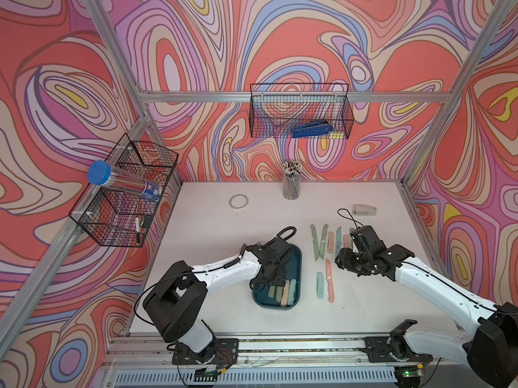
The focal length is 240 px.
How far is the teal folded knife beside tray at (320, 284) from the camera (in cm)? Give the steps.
Endpoints: (320, 271), (320, 298)
Actual span ~ 9.8 cm
Span in the image = 298 - 271 = 27 px
Depth = focal length * actual span / span in the image = 240 * 9.8 / 27 = 87.1 cm
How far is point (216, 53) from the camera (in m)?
0.82
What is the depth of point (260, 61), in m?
0.85
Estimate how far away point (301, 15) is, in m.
0.75
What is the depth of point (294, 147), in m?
1.12
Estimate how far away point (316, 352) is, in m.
0.76
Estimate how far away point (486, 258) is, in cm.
77.0
